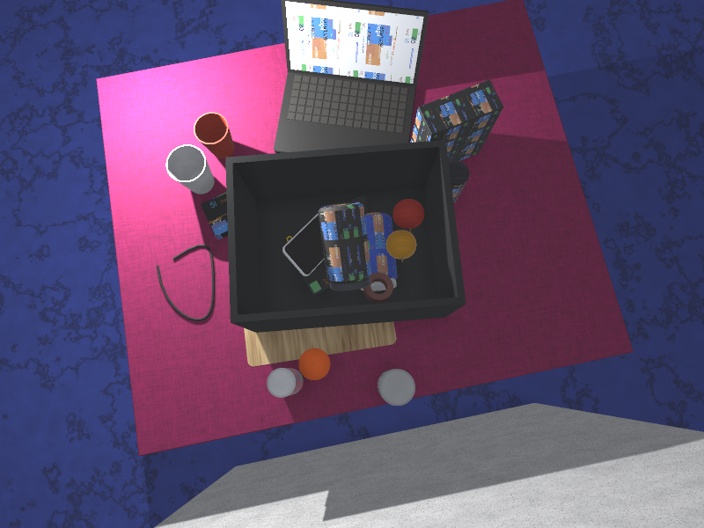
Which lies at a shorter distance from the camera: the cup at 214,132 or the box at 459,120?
the box
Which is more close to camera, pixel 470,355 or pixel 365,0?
pixel 470,355
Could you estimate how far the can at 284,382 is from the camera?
0.942 meters
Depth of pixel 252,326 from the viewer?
0.974 meters
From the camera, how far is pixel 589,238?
1.125 meters
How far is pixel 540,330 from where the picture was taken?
1.087 meters
